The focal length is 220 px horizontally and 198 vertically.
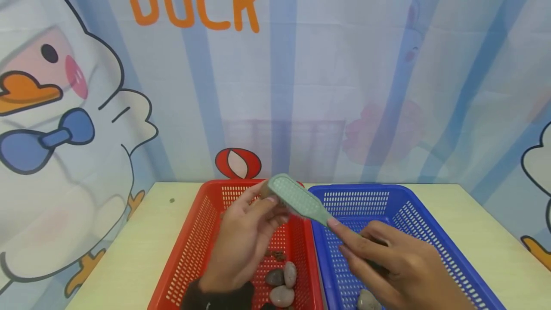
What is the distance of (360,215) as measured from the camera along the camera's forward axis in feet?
1.954

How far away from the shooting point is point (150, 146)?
2.100ft

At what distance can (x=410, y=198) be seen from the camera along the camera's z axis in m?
0.548

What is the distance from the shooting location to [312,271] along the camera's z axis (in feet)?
1.280

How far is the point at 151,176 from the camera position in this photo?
2.242ft

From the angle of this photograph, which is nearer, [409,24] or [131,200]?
[409,24]

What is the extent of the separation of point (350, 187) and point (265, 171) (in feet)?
0.860

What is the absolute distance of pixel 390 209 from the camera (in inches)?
23.19

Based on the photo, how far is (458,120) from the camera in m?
0.595

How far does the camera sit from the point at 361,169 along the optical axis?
0.705 m

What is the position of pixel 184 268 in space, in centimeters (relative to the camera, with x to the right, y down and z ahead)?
(-17.0, 23.2, 41.3)

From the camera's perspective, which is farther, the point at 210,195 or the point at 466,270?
the point at 210,195

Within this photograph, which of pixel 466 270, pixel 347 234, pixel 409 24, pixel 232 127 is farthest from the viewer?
pixel 232 127

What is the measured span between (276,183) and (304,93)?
318mm

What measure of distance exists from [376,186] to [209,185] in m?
0.425

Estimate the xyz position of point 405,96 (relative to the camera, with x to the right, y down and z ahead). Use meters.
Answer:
(0.324, -0.165, 0.560)

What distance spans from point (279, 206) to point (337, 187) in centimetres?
27.5

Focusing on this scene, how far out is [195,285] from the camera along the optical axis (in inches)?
9.90

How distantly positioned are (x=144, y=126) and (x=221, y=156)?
22.0 cm

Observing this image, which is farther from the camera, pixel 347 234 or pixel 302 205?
pixel 302 205

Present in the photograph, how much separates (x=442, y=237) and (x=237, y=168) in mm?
528

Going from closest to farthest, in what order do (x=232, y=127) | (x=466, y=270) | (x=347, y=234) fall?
(x=347, y=234) < (x=466, y=270) < (x=232, y=127)

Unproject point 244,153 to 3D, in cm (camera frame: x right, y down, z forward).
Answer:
(-9.5, -0.5, 66.0)
